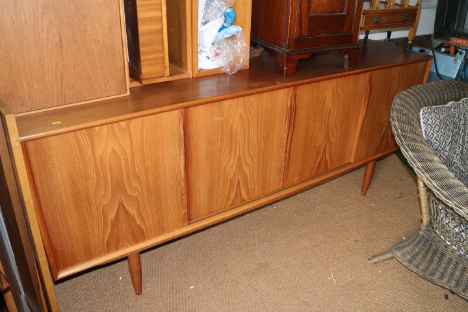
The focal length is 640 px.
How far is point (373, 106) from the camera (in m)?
2.938
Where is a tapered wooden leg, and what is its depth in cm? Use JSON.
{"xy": [135, 271], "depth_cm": 257.9}
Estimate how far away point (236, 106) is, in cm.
244.5
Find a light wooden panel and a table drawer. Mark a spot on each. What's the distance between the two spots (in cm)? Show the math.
Light wooden panel: at (108, 187), depth ~ 226.0 cm
Table drawer: at (389, 19), depth ~ 302.1 cm
Gap in the image plane ~ 139.4 cm
Depth gap = 302.1 - 226.0 = 76.1 cm
Total distance = sqrt(gap in the image plane**2 + depth gap**2) = sqrt(139.4**2 + 76.1**2) = 158.8 cm
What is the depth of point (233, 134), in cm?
248.9
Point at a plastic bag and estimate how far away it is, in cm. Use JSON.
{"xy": [232, 52], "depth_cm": 260.7}
